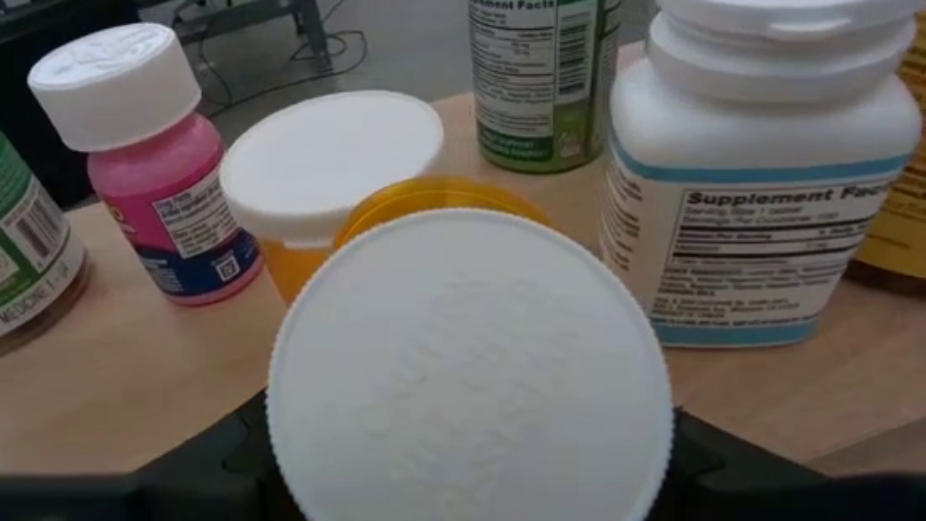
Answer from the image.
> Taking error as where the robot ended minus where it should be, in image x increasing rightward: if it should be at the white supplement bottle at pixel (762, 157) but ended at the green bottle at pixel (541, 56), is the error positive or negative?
Negative
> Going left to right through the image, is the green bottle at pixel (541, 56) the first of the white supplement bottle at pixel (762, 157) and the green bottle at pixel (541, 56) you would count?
Yes
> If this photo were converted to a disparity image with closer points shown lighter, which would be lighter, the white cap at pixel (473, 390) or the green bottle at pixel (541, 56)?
The white cap
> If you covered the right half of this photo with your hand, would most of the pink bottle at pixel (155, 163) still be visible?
Yes
